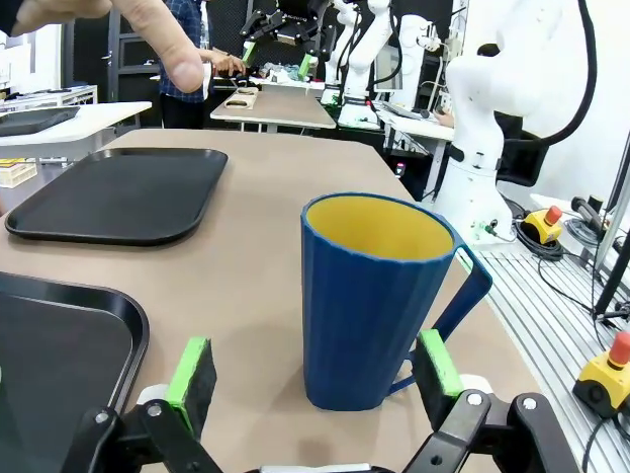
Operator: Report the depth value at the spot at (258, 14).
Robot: The spot at (258, 14) sits about 52.6 centimeters away.
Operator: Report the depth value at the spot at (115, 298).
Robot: The spot at (115, 298) sits about 25.4 centimeters away.
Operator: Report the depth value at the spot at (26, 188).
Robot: The spot at (26, 188) sits about 259.0 centimeters away.
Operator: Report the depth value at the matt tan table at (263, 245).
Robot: The matt tan table at (263, 245) sits about 38.1 centimeters away.
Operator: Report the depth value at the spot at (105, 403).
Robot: The spot at (105, 403) sits about 18.1 centimeters away.
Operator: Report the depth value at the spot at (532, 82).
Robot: The spot at (532, 82) sits about 55.8 centimeters away.
